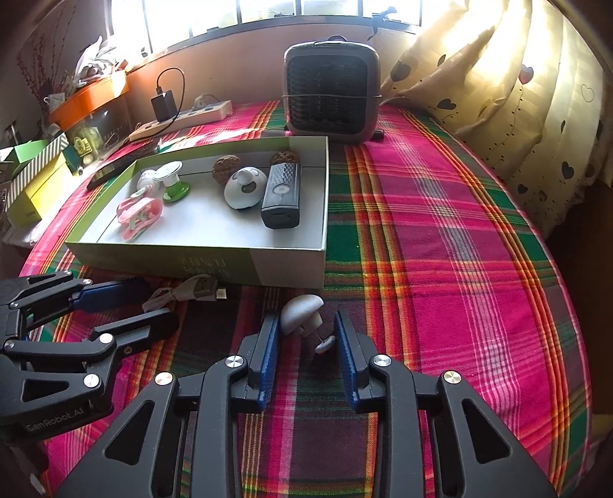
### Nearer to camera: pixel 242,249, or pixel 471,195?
pixel 242,249

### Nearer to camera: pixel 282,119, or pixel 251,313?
pixel 251,313

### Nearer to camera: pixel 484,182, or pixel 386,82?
pixel 484,182

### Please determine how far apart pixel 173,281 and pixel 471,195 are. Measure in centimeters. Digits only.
29.0

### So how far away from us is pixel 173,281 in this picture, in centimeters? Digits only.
15.0

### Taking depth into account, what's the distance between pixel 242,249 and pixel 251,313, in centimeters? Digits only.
4.1

